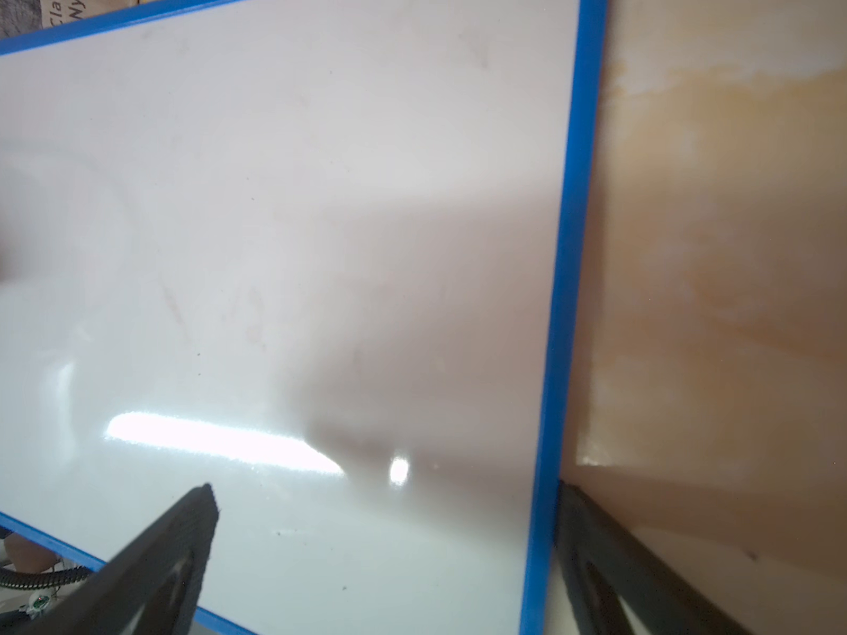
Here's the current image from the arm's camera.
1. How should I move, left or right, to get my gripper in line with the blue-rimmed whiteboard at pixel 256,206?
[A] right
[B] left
B
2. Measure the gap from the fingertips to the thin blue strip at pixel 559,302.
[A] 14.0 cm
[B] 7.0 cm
B
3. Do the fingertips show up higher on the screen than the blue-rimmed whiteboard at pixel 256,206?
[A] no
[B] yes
A
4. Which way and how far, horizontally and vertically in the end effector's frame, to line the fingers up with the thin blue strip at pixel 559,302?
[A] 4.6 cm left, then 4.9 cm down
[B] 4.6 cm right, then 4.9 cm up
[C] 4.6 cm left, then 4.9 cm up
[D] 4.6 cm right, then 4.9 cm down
B
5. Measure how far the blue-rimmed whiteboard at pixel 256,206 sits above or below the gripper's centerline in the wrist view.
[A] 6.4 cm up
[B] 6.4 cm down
A
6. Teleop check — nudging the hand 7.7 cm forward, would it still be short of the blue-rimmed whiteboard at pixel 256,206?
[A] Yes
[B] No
B
